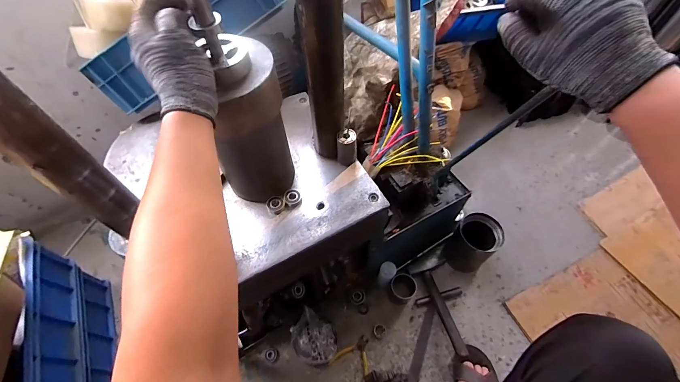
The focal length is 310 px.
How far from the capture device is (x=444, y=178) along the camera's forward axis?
2.773 ft

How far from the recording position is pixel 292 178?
2.075 ft

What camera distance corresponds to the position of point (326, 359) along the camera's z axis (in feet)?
2.692

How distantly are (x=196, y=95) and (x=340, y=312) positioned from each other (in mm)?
736

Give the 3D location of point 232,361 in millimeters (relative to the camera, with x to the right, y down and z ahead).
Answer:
(-90, 143, 262)

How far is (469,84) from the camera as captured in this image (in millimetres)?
1301

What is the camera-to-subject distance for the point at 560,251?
3.254 feet

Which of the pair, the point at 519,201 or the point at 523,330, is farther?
the point at 519,201

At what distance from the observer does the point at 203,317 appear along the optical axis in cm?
23.6

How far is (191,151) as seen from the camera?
0.302m

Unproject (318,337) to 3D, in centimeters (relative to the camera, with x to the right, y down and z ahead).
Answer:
(-5.8, 39.5, 83.8)

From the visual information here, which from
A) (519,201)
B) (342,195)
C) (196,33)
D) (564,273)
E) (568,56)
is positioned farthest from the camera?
(519,201)

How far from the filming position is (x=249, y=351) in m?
0.865

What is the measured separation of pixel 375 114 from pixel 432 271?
52.7 centimetres

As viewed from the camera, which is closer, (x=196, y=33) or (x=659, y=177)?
(x=659, y=177)

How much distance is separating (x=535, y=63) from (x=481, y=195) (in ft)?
2.936

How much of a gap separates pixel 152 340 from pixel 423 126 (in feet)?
1.897

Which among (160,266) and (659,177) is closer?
(160,266)

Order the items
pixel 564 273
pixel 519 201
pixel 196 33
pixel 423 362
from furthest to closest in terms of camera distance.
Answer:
pixel 519 201 → pixel 564 273 → pixel 423 362 → pixel 196 33

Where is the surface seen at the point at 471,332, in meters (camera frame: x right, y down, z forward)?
(0.372, 0.401, 0.880)

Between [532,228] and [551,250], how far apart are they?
89 millimetres

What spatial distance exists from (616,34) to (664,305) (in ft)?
3.416

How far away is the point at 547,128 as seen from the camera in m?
1.251
